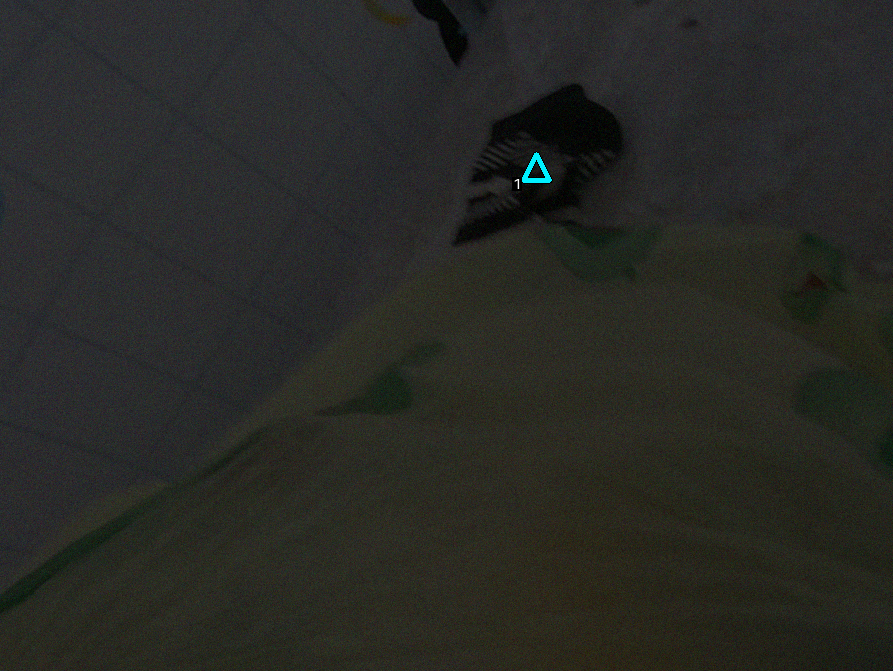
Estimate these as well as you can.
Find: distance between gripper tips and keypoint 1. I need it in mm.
312
